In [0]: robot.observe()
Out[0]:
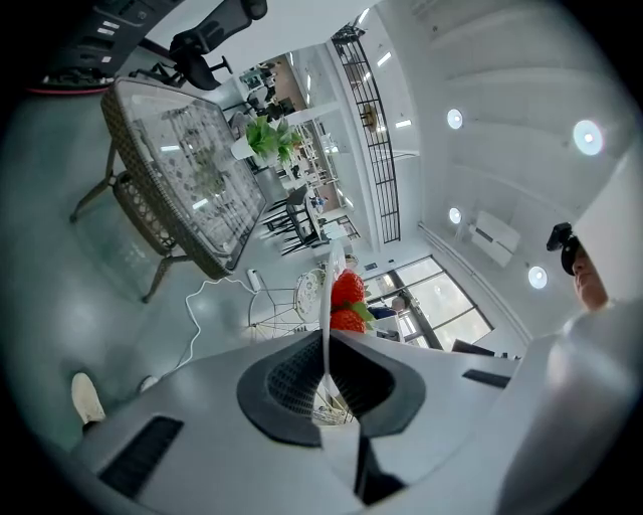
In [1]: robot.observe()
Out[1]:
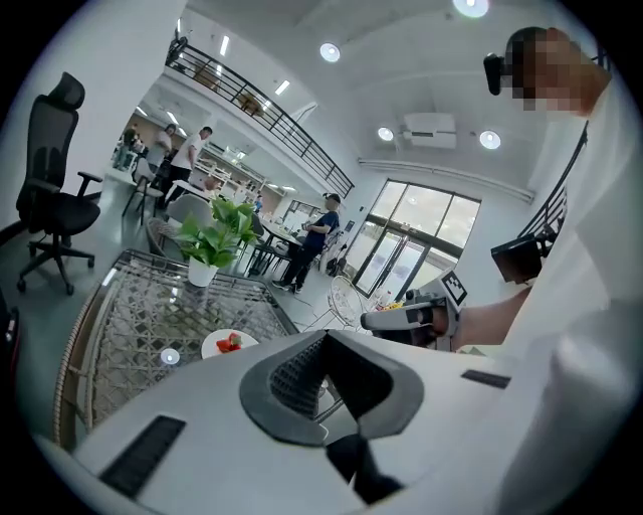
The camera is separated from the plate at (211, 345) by 27 centimetres.
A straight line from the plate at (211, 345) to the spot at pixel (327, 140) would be 573 centimetres long.
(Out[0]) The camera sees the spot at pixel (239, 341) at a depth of 100 centimetres.
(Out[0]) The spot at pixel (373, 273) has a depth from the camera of 520 centimetres.
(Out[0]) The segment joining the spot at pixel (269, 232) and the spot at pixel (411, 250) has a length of 510 centimetres.
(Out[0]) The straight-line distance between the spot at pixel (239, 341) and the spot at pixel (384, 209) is 538 centimetres.
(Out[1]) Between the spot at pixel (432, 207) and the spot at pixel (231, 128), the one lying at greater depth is the spot at pixel (432, 207).
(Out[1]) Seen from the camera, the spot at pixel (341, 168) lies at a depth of 509 centimetres.
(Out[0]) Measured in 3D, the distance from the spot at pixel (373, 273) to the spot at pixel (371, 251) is 104 centimetres.
